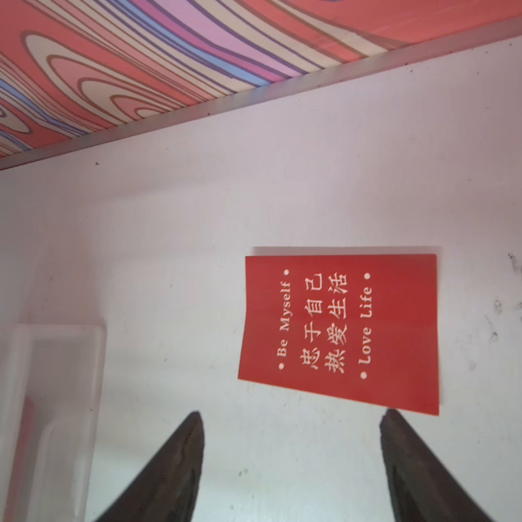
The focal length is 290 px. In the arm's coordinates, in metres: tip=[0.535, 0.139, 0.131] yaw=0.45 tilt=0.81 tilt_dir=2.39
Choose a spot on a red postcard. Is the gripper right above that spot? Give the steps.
Red postcard: at (339, 336)
Going straight down, the gripper lands at: (358, 387)
Error right in the image ≈ -0.013 m
Error up in the image ≈ 0.032 m
Image right, in the arm's axes = (cos(yaw), sin(yaw)) = (cos(0.45), sin(0.45)) = (0.900, 0.435)
Image up, in the arm's axes = (-sin(yaw), cos(yaw)) = (-0.435, 0.900)
Move = error right × image right + error up × image up = -0.013 × (0.900, 0.435) + 0.032 × (-0.435, 0.900) = (-0.026, 0.023) m
Goal = tip + move = (0.535, 0.139) + (-0.026, 0.023) = (0.509, 0.162) m
Length of the move = √((-0.026)² + 0.023²) = 0.035 m
Lined up (within 0.02 m)? 0.035 ≥ 0.02, so no
